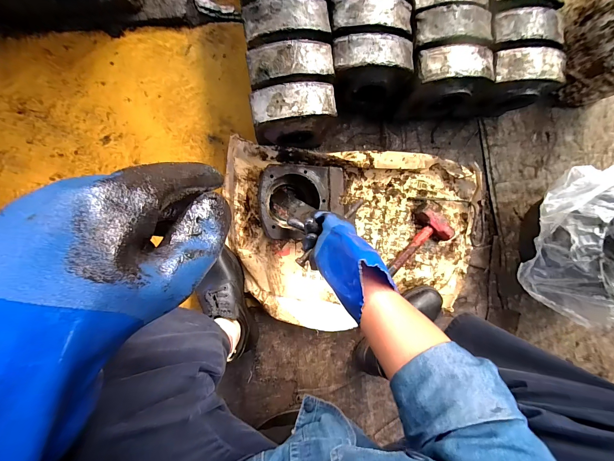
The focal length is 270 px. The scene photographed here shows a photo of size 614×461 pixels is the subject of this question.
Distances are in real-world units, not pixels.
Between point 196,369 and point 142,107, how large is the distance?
583 millimetres

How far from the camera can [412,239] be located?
675mm

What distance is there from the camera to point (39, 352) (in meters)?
0.10

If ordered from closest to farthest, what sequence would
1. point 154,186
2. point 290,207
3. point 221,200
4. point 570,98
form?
point 154,186
point 221,200
point 290,207
point 570,98

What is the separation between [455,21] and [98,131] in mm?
758

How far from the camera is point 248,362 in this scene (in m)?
0.66

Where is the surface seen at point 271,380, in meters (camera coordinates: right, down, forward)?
(-0.089, 0.371, 0.667)

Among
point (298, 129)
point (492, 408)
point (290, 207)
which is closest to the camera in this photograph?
point (492, 408)

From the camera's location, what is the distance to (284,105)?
18.40 inches

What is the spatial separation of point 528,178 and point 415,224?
0.33 metres

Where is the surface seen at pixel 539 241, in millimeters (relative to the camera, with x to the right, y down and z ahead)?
(538, 24, 622)

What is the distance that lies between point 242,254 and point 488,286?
25.40 inches

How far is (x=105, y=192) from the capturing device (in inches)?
4.89

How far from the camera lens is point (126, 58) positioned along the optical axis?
58.0 centimetres

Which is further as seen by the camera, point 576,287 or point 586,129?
point 586,129

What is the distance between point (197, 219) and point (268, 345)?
22.83 inches

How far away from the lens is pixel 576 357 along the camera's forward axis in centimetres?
72.4

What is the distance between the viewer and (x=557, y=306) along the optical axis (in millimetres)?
608

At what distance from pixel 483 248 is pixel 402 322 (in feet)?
1.80

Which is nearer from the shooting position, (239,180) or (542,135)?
(239,180)

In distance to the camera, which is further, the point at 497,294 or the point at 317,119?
the point at 497,294

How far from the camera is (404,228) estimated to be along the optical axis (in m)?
0.69

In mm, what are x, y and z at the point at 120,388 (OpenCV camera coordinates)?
(-148, 126, 214)
